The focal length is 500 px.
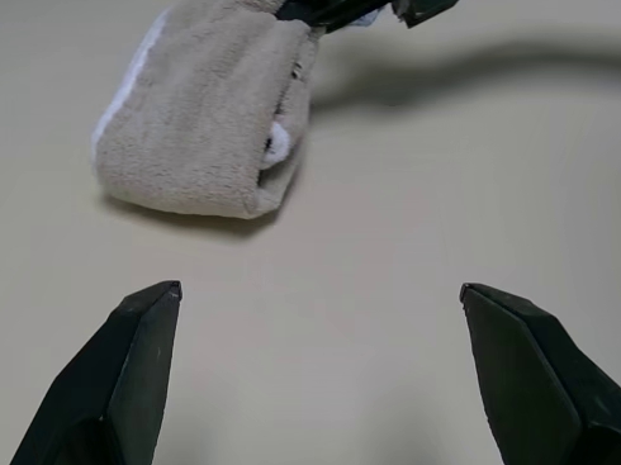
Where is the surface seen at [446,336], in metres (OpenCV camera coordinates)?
(0.057, 0.044, 0.213)

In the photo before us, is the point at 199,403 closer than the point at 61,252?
Yes

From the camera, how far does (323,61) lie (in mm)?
423

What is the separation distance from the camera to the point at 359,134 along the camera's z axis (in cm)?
33.3

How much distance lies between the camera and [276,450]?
0.594ft

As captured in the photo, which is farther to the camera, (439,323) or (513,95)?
(513,95)

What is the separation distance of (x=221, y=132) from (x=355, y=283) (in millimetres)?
104

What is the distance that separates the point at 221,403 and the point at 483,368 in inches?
4.76

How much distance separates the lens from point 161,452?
183 millimetres

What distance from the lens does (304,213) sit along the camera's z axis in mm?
279

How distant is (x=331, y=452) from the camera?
0.590ft

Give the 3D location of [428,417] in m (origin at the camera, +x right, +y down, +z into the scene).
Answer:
(0.044, 0.070, 0.188)

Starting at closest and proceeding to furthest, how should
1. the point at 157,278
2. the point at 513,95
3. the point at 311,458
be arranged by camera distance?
the point at 311,458
the point at 157,278
the point at 513,95

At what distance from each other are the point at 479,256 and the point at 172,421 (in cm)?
16.0

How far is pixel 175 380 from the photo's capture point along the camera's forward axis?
0.206 metres

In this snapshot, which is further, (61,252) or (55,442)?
(61,252)

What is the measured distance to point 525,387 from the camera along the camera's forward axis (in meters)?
0.091

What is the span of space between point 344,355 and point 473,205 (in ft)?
0.384

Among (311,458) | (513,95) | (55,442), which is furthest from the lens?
(513,95)

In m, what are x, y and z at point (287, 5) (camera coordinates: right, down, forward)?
(-0.014, -0.133, 0.294)

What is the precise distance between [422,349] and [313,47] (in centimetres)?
18.5

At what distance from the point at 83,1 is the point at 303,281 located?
59.6 centimetres

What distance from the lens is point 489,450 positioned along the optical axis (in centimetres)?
17.7
